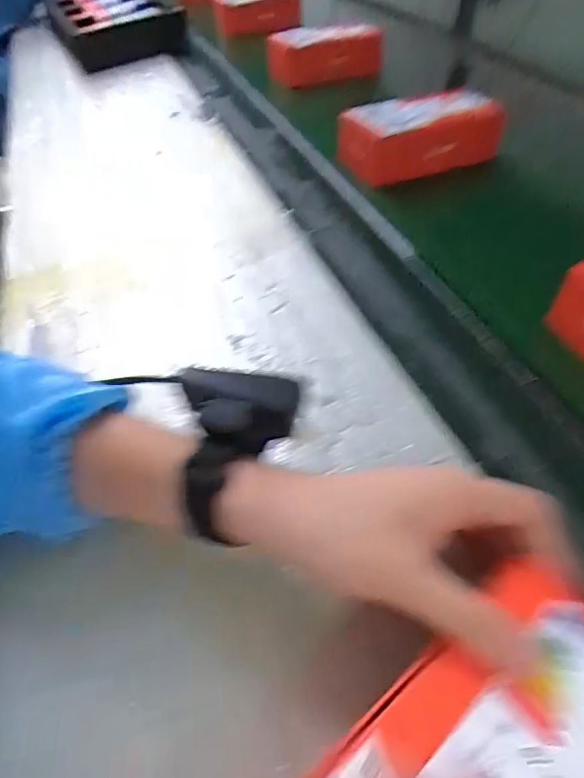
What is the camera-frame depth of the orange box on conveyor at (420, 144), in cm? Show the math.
Edges: (337, 154), (504, 118)
Real size parallel to the image plane ≈ 20.8 cm
Apparent size = sqrt((504 - 337)^2 + (154 - 118)^2) = 171 px
Focal length ≈ 480 px
Depth = focal length * real size / apparent size = 480 * 20.8 / 171 = 58.4 cm
